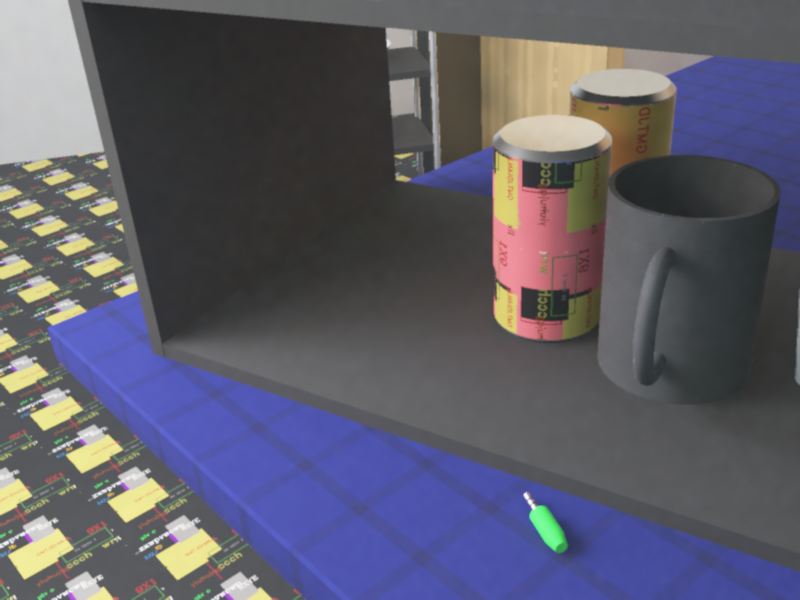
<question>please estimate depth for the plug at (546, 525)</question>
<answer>approx. 40.8 centimeters</answer>
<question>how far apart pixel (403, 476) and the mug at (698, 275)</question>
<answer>approx. 17.8 centimeters</answer>
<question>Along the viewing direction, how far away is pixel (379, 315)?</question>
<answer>approx. 57.3 centimeters</answer>
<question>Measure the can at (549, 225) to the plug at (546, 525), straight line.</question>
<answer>approx. 16.7 centimeters</answer>
